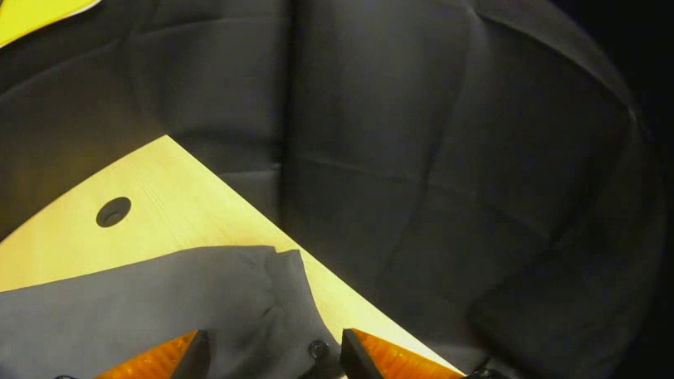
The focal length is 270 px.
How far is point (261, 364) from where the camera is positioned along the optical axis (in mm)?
140

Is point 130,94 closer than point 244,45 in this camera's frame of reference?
Yes

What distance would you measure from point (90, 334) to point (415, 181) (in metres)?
0.512

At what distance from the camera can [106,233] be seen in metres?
0.223

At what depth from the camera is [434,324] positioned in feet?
1.989

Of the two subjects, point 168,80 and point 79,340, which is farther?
point 168,80

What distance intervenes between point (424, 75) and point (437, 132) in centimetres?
10.2

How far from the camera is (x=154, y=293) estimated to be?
0.575 feet

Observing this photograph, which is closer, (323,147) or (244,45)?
(244,45)

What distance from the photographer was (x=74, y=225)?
0.218 metres

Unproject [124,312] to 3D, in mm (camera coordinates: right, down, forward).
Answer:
(-181, 120, 154)

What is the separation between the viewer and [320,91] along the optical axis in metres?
0.430

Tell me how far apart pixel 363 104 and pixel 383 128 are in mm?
54

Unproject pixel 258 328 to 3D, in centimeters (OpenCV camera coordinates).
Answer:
(-5.3, 11.6, 16.5)

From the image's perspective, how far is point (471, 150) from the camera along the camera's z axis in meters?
0.393

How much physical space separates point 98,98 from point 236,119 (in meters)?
0.257

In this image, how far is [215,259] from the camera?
8.21 inches

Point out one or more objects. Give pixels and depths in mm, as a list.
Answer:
- sleeve (113,317): 146 mm
